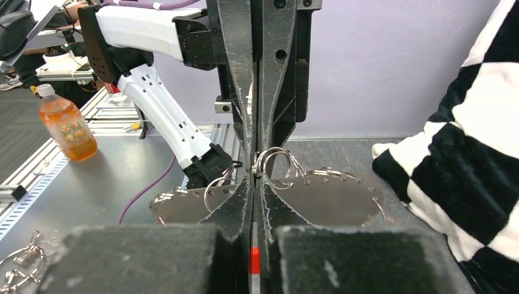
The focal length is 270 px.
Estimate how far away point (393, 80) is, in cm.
72.2
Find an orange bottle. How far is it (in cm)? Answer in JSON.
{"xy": [62, 117], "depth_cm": 63.2}
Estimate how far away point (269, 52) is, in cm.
16.9
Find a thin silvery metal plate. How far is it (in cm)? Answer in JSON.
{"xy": [334, 202], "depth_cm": 16.7}
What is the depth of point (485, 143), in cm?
43.5
